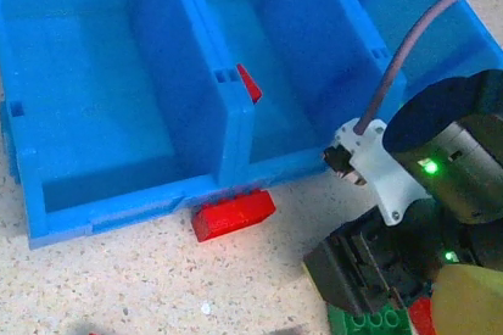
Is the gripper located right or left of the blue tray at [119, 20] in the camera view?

right

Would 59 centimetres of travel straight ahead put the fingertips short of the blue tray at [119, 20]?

no

